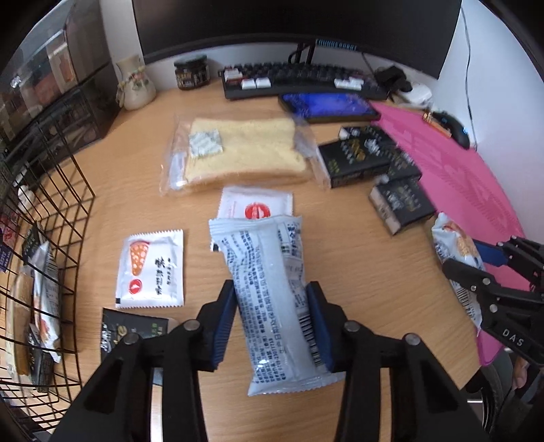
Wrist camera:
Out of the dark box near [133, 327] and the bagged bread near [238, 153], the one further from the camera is the bagged bread.
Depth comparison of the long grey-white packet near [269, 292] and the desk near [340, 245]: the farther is the desk.
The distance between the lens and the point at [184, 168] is 171 mm.
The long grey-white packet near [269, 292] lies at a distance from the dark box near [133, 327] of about 95 mm.
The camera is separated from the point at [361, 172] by 174 mm.
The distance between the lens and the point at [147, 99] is 290 mm.
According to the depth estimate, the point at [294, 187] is 191 mm from the camera.
